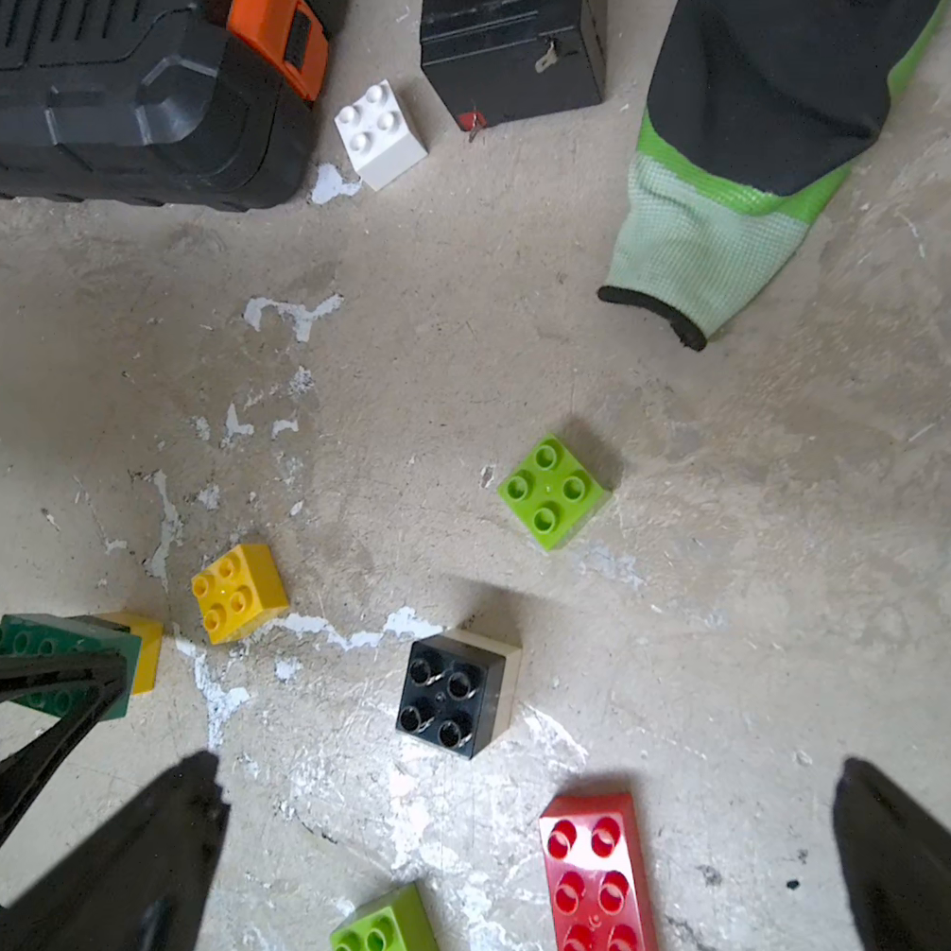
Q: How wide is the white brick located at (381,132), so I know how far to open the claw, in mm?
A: 31 mm
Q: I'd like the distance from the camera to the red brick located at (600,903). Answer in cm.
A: 21.9 cm
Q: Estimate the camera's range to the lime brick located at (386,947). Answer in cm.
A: 24.3 cm
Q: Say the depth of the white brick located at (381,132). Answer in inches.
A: 11.8 in
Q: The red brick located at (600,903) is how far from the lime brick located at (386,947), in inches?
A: 3.5 in
